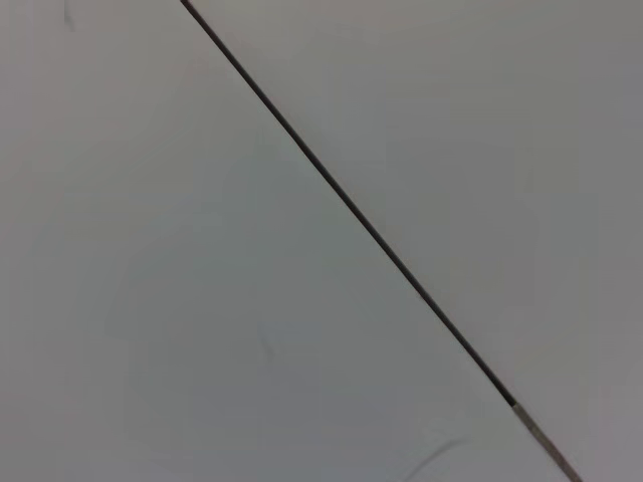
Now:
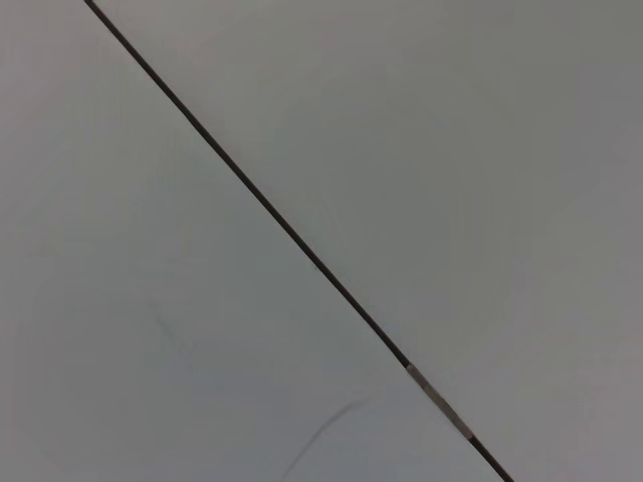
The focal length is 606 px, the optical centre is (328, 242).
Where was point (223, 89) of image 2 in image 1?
[333, 117]
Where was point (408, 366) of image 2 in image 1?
[514, 405]
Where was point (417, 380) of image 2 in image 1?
[524, 419]
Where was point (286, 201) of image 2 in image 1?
[392, 229]
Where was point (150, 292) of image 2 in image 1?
[257, 315]
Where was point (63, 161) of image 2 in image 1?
[181, 184]
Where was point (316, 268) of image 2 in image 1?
[421, 298]
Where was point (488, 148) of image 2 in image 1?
[606, 180]
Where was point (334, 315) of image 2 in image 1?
[437, 347]
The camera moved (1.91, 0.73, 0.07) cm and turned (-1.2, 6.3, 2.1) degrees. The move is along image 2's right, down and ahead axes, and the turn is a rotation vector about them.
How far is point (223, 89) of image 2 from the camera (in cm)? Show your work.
Same point in image 1: (333, 117)
Lens distortion: small
Without the rotation = (333, 117) rotated by (1.2, -6.3, -2.1) degrees = (261, 104)
Parallax in x = 261 - 223 = 38 px
Pixels from centre = 261 - 328 = -67 px
Depth = (focal length * move right - pixels from centre * move ahead) / parallax = (606 * 1.91 - (-67) * 0.07) / 38 = (1157.46 - (-4.69)) / 38 = 1162.15 / 38 = 30.6 cm
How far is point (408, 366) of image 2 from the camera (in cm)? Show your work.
Same point in image 1: (514, 405)
Lens distortion: small
Without the rotation = (514, 405) rotated by (1.2, -6.3, -2.1) degrees = (448, 382)
Parallax in x = 448 - 408 = 40 px
Pixels from centre = 448 - 328 = 120 px
Depth = (focal length * move right - pixels from centre * move ahead) / parallax = (606 * 1.91 - 120 * 0.07) / 40 = (1157.46 - 8.4) / 40 = 1149.06 / 40 = 28.7 cm
